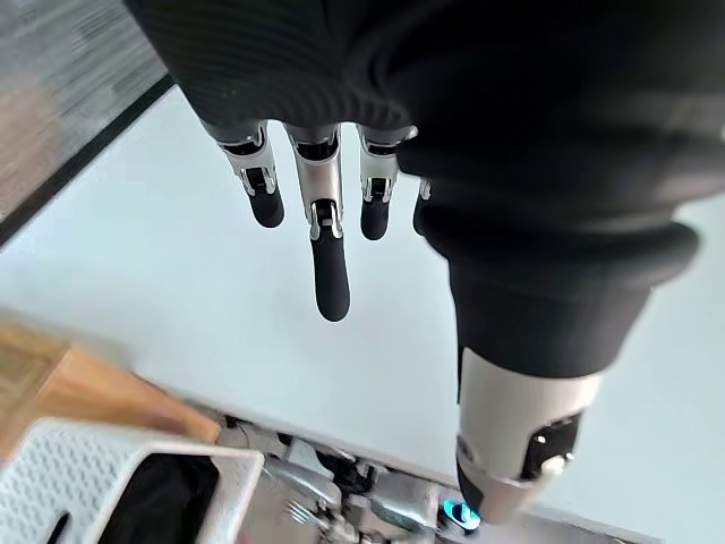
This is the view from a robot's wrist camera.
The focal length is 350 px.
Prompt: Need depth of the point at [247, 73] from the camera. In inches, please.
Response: 2.8 inches

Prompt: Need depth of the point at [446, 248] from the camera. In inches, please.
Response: 2.7 inches

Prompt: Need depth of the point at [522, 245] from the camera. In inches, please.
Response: 2.3 inches

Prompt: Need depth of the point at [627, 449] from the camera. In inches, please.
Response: 15.1 inches

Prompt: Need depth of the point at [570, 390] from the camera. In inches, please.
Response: 2.8 inches

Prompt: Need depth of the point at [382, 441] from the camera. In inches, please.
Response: 16.2 inches

